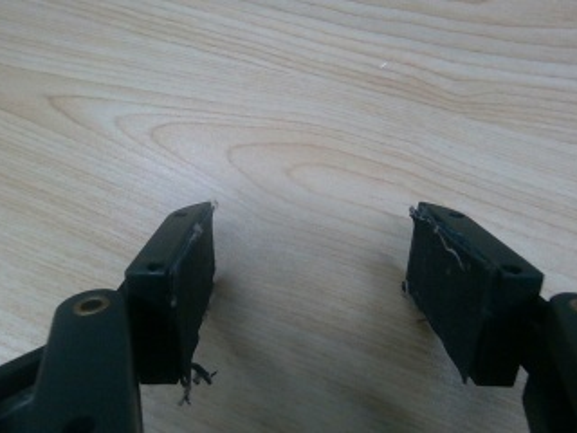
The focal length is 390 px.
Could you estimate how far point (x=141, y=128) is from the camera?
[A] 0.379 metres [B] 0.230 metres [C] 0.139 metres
C
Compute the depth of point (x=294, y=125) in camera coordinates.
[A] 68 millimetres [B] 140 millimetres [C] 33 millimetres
B
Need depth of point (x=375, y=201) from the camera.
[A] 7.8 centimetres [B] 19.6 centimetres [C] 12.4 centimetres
C
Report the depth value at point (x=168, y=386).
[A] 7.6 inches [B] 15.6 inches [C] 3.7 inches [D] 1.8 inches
C
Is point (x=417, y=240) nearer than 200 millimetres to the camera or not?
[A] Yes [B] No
A
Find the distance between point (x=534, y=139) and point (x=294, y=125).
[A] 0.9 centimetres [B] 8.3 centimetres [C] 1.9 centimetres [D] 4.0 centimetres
B
